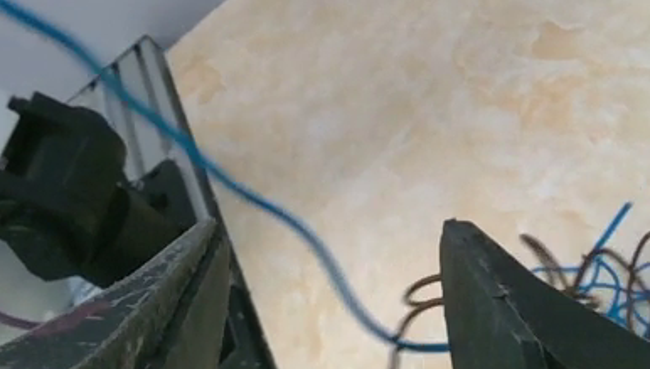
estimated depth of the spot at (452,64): 47cm
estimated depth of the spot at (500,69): 44cm
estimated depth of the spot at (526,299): 10cm
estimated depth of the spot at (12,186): 40cm
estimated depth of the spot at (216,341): 13cm
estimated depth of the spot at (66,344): 9cm
